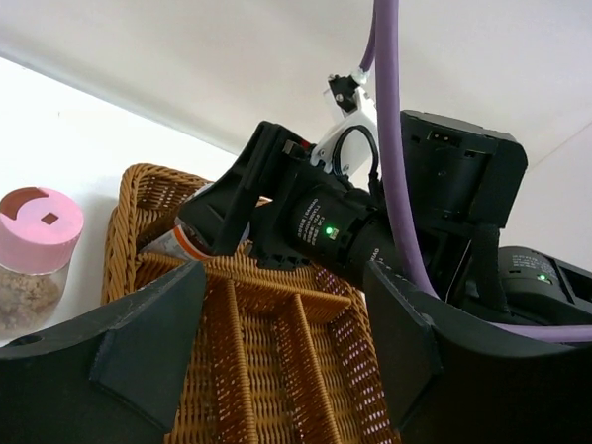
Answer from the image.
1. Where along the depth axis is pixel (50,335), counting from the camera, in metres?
about 0.077 m
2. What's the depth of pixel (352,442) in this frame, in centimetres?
about 39.8 cm
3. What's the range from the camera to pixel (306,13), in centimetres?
about 51.6 cm
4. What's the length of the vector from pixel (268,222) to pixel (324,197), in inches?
about 1.7 in
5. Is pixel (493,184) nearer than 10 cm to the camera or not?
nope
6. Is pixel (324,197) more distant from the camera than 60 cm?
nope
